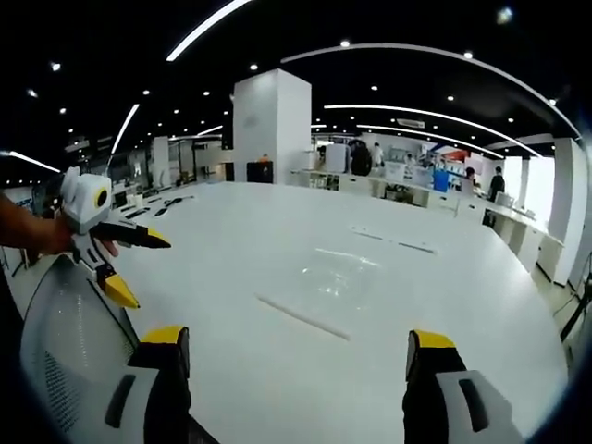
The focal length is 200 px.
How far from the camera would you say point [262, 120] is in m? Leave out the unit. 2.5
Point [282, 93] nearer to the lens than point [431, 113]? Yes
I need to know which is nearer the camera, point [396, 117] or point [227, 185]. point [227, 185]
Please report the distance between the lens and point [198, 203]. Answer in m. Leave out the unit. 0.9
